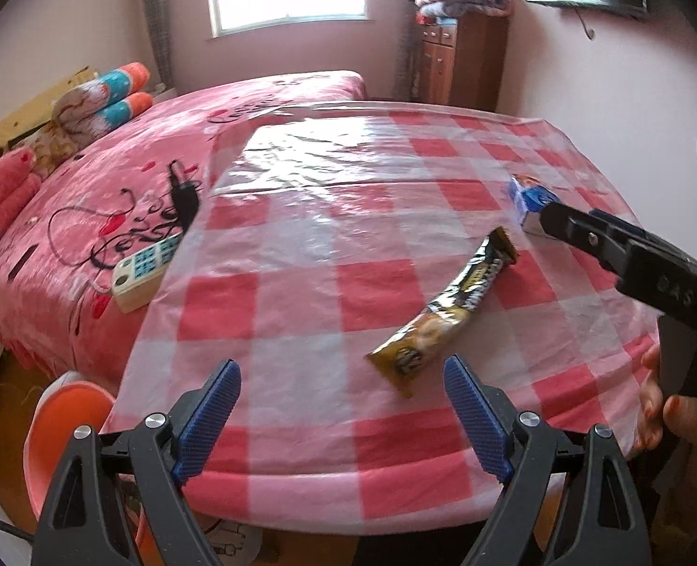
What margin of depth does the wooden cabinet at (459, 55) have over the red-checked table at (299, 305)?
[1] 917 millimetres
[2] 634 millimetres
1
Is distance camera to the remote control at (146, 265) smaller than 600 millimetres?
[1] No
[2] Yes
2
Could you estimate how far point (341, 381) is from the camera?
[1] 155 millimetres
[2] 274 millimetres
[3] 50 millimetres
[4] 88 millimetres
1
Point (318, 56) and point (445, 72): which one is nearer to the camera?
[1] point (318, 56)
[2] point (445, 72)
2
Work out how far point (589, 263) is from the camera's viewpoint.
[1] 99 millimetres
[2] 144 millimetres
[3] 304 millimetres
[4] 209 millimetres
4
